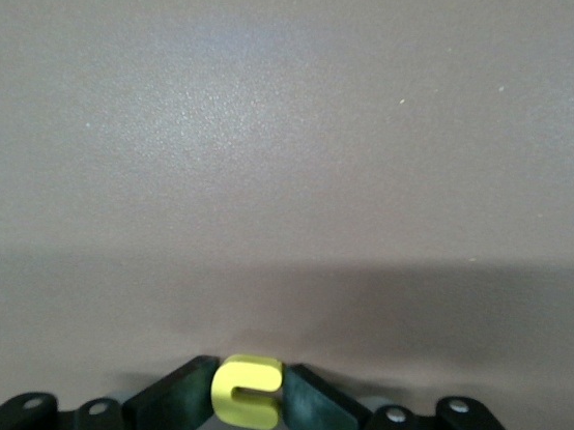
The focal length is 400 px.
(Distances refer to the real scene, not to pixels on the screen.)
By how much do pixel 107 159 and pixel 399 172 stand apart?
0.11 meters

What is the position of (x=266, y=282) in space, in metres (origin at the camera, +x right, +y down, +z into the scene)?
(-0.007, 0.024, 0.144)

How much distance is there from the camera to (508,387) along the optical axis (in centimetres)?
13.4

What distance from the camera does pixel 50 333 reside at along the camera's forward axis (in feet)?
0.51

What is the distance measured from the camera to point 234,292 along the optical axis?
5.72 inches

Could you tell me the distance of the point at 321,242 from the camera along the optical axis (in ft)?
0.46

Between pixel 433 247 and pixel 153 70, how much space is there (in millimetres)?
119

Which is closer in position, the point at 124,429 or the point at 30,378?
the point at 124,429

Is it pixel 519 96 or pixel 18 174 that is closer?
pixel 519 96

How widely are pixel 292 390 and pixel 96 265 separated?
87 mm

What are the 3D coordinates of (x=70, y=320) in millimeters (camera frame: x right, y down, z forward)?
(-85, 41, 154)

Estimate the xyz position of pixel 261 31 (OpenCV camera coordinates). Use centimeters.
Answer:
(-0.9, -6.5, 14.3)

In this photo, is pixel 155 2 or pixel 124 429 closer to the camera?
pixel 124 429

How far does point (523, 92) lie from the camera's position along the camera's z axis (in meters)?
0.13

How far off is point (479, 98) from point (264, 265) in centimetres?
9.2

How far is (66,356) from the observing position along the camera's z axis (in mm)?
154

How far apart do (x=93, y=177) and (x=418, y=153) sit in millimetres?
119

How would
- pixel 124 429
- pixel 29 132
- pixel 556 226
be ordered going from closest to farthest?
1. pixel 124 429
2. pixel 556 226
3. pixel 29 132

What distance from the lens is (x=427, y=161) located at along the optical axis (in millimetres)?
136

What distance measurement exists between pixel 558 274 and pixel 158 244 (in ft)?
0.46

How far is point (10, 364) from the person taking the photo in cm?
15.7

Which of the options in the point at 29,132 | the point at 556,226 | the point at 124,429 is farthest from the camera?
the point at 29,132

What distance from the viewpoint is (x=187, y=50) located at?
0.15 meters
